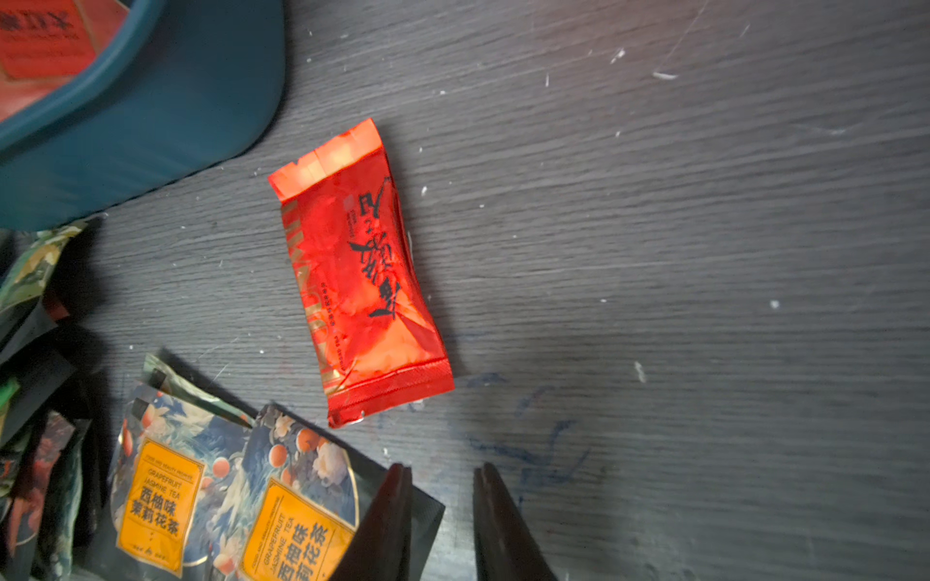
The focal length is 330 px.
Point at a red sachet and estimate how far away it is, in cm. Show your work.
Pixel: (382, 358)
Endpoints: (315, 150), (393, 406)
Size in pixels = √((393 − 315)² + (406 − 150)²) = 268 px
Real size ≈ 10.2 cm
Depth = focal length × real size / size in pixels = 330 × 10.2 / 268 = 12.6 cm
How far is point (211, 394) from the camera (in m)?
0.158
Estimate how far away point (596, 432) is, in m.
0.107
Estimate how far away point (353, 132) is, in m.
0.133
